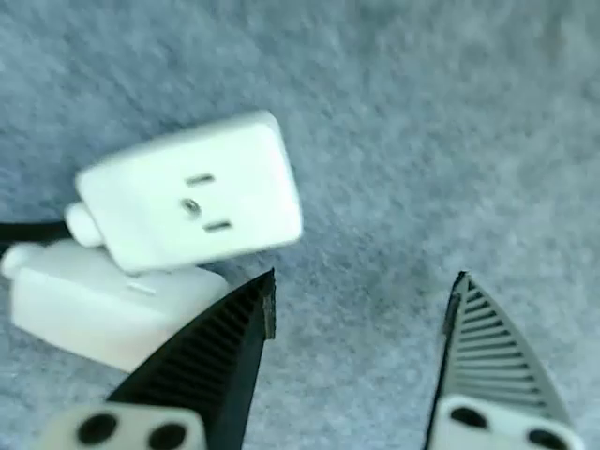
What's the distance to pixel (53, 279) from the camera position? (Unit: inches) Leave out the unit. 4.1
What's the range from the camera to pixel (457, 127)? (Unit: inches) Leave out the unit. 4.4
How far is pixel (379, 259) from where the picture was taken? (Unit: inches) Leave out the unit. 5.1
